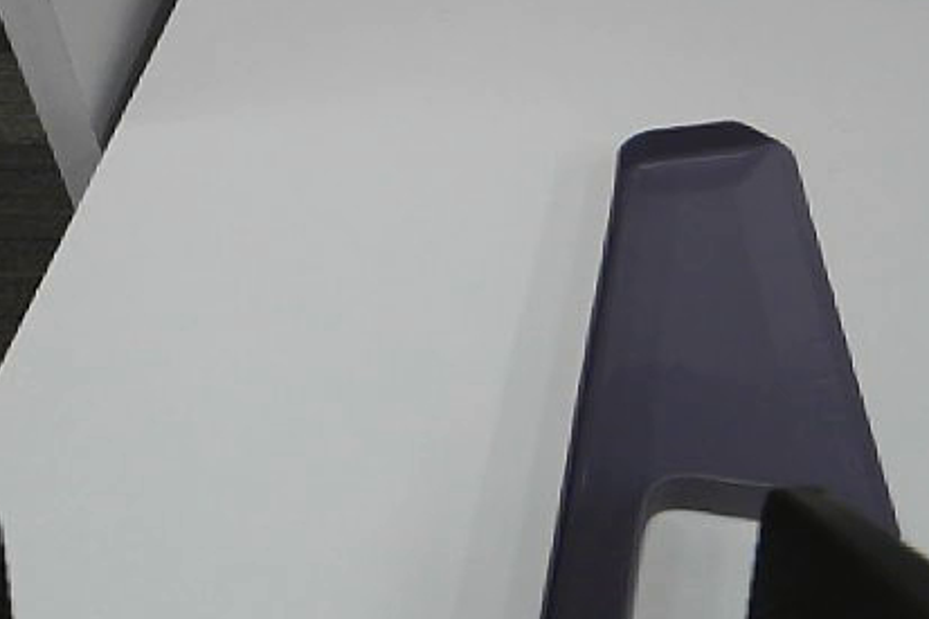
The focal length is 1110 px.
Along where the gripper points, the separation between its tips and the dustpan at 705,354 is 32.1 centimeters.
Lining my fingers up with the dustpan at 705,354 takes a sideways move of 14.3 centimeters to the right.
